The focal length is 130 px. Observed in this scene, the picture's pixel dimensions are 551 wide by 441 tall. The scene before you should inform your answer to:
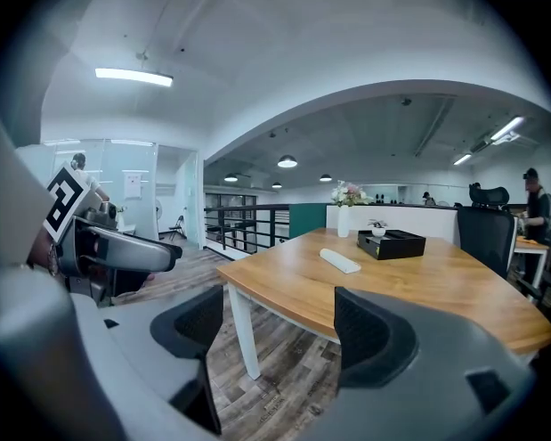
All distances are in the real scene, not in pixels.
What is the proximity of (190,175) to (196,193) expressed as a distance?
2.143 feet

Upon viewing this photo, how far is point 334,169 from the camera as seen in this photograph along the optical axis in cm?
505.9

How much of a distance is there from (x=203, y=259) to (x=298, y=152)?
180.52 inches

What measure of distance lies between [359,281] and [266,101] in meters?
2.321

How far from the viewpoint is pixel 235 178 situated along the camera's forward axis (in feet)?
16.791

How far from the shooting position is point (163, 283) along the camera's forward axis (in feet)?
4.607

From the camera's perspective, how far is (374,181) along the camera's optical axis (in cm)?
424.8

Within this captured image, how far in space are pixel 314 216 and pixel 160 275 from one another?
2.333 m

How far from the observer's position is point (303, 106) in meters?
1.296

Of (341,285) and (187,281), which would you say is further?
(187,281)

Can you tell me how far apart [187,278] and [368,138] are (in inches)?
218.18

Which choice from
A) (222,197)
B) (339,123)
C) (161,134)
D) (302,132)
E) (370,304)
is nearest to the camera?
(370,304)

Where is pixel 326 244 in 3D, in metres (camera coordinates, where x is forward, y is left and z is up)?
(0.679, -0.268, -0.127)

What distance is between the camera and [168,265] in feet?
0.361

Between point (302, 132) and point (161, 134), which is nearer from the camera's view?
point (161, 134)

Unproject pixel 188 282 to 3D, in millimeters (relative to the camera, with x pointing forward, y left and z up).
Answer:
(1517, 1165, -831)

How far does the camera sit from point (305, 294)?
0.292 metres

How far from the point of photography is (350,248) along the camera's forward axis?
605mm

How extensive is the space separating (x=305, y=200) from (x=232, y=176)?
3.300m

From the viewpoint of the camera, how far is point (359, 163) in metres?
4.446

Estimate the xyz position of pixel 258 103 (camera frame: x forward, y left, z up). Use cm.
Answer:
(168.7, 25.8, 179.5)

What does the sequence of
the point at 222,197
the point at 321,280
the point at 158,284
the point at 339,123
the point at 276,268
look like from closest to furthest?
1. the point at 321,280
2. the point at 276,268
3. the point at 158,284
4. the point at 339,123
5. the point at 222,197

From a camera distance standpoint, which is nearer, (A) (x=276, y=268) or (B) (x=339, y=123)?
(A) (x=276, y=268)
